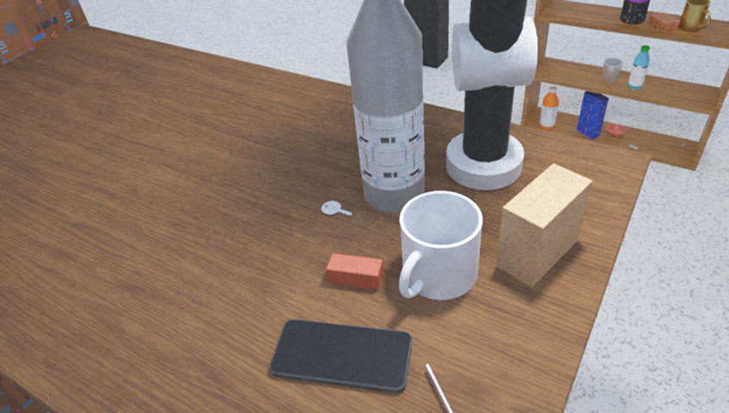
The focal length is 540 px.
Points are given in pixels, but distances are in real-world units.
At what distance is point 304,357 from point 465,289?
0.653ft

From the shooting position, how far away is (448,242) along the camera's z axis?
2.260ft

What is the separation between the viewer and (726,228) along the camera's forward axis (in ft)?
6.23

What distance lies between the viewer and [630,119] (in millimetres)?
2421

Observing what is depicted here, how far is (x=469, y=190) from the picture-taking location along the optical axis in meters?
0.77

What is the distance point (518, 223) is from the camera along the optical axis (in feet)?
1.94

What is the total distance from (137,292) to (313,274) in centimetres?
22.3

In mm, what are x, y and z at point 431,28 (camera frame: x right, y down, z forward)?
(345, -907, 2770)

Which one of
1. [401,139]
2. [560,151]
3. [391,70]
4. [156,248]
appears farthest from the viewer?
[560,151]

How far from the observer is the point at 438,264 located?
23.27 inches

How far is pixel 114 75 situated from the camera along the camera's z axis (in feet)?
3.71

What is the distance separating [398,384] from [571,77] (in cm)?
197.7

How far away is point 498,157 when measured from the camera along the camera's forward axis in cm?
75.4

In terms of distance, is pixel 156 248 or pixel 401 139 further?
pixel 156 248

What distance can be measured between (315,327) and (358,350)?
60 millimetres

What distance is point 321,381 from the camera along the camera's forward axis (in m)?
0.56

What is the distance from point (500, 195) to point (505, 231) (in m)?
0.15

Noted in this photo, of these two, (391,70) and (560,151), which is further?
(560,151)

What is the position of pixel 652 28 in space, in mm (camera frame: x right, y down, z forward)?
(1025, -631, 1927)

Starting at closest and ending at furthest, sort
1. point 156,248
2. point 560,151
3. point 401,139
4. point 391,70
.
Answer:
point 391,70 → point 401,139 → point 156,248 → point 560,151

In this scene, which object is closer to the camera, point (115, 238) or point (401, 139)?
point (401, 139)

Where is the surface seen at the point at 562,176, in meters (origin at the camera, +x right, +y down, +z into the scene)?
(0.228, -0.034, 0.624)

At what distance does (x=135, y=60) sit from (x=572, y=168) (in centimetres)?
92.6
